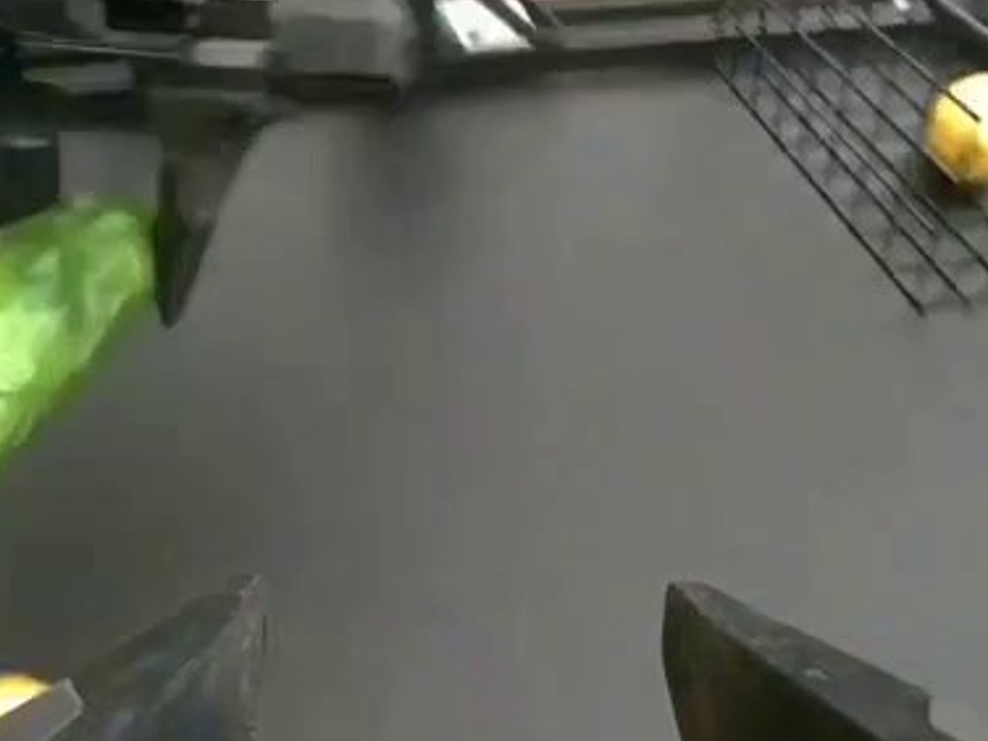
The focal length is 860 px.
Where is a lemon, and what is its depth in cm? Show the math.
Position in the image: (986, 119)
Edge pixels: (986, 72), (986, 182)
Size in pixels = 182 − 72 = 110 px
Real size ≈ 5.7 cm
Depth = focal length × real size ÷ size in pixels = 860 × 5.7 ÷ 110 = 44.6 cm
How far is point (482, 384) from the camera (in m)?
0.36
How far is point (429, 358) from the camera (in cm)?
37.1
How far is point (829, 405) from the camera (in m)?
0.36
